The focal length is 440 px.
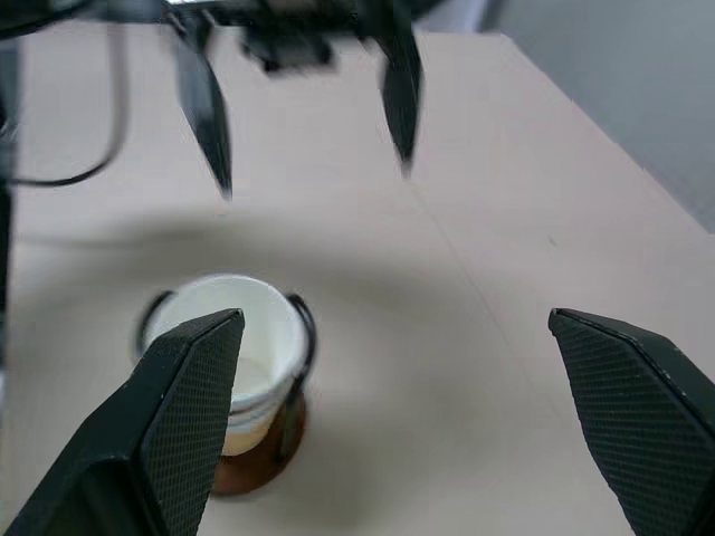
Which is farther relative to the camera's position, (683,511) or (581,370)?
(581,370)

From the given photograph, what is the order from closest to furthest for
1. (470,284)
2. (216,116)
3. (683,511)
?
1. (683,511)
2. (216,116)
3. (470,284)

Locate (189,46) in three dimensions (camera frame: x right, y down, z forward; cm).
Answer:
(-6.9, -9.4, 18.3)

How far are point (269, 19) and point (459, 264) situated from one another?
0.34 meters

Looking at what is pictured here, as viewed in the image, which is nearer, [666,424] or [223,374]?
[666,424]

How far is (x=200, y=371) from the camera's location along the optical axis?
0.08 m

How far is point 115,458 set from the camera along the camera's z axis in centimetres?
5.7

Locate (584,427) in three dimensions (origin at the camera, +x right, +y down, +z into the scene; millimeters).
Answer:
(48, 32, 90)

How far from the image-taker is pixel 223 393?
0.09 metres

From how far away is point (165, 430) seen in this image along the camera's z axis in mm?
64

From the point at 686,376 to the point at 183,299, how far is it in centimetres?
21.1

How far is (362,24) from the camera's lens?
0.19 m

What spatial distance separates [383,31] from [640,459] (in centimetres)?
18.7

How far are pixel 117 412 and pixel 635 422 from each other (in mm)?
82

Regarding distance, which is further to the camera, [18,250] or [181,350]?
[18,250]

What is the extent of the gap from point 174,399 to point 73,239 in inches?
15.24

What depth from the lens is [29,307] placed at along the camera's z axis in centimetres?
34.2

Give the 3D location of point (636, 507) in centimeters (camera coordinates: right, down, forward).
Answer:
(4.7, 4.0, 7.3)

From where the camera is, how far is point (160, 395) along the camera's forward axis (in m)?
0.07

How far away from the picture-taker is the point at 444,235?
19.10 inches

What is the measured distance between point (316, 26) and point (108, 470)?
18.3cm

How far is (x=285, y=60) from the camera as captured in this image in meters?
0.20

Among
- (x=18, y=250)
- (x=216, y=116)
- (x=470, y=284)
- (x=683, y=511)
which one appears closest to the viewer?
(x=683, y=511)
